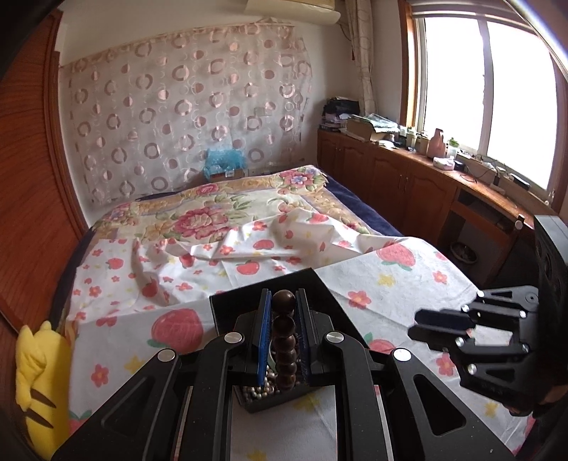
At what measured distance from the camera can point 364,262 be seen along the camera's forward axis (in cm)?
35.4

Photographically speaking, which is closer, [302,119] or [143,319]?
[143,319]

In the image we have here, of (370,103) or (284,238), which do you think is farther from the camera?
(370,103)

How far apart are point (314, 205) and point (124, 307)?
95.8 centimetres

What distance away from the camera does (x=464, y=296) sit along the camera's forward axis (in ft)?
0.90

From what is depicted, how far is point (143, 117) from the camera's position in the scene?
52.23 inches

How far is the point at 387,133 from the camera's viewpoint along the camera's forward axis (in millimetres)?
1458

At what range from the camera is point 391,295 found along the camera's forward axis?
293mm

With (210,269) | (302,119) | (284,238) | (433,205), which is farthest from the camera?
(302,119)

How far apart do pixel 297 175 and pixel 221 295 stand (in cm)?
123.6

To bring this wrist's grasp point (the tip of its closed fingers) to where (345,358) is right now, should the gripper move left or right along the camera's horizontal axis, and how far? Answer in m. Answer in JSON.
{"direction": "right", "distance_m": 0.021}

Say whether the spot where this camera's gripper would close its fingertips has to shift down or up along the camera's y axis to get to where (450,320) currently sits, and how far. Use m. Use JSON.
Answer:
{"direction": "down", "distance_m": 0.032}

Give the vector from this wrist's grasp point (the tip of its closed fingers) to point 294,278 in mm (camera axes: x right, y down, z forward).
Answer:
(13, 10, 126)

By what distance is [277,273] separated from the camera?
2.288 feet

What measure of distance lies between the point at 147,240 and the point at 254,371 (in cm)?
98.3

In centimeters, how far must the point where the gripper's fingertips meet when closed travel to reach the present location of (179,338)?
19.4

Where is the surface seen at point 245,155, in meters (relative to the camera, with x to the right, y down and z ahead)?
(-0.363, -0.809, 1.923)

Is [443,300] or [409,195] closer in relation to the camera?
[443,300]

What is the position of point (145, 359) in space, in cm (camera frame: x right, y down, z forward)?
(-17.5, 15.0, 20.5)

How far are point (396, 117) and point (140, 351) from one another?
7.206 ft

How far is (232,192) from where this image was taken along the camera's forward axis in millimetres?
1214

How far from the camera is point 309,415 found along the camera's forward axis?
0.551 feet

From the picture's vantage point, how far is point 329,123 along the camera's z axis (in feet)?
6.33

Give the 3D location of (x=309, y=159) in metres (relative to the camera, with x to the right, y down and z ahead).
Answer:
(0.267, -0.864, 2.179)

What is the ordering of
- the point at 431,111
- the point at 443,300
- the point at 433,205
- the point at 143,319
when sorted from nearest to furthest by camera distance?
the point at 143,319 < the point at 443,300 < the point at 433,205 < the point at 431,111

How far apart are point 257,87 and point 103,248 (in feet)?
5.68

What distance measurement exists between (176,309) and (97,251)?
0.78m
